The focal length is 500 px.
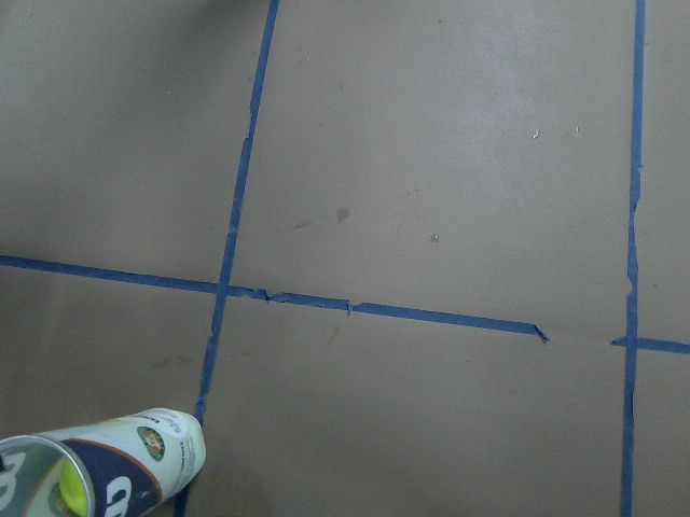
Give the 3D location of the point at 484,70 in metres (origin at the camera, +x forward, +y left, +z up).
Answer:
(0.531, -0.147, 0.199)

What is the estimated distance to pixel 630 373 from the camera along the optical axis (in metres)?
0.462

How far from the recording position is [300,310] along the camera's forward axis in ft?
1.593

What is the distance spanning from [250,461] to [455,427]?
0.191m

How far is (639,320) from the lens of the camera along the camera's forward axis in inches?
18.57

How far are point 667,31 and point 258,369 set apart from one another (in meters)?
0.558

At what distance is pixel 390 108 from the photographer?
1.727 ft

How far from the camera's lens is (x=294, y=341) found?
18.87 inches

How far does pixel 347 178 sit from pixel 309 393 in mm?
217

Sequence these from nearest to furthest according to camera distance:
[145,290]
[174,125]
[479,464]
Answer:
[479,464] → [145,290] → [174,125]

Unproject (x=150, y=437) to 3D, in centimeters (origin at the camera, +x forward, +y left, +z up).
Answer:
(38.1, 15.0, -13.9)

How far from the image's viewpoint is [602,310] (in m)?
0.475

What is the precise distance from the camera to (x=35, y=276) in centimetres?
50.1

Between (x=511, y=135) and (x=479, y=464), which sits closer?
(x=479, y=464)

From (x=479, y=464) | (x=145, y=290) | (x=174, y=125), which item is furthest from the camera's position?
(x=174, y=125)

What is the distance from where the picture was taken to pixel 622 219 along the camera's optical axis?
0.493 metres

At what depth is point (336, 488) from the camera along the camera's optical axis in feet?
1.479

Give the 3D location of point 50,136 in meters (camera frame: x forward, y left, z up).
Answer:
(0.533, 0.318, 0.130)

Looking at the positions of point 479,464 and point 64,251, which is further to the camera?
point 64,251

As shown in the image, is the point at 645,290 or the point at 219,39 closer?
the point at 645,290

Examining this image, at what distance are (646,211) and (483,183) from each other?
161 mm

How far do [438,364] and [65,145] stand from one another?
0.449 metres

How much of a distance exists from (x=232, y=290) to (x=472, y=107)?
0.312 m
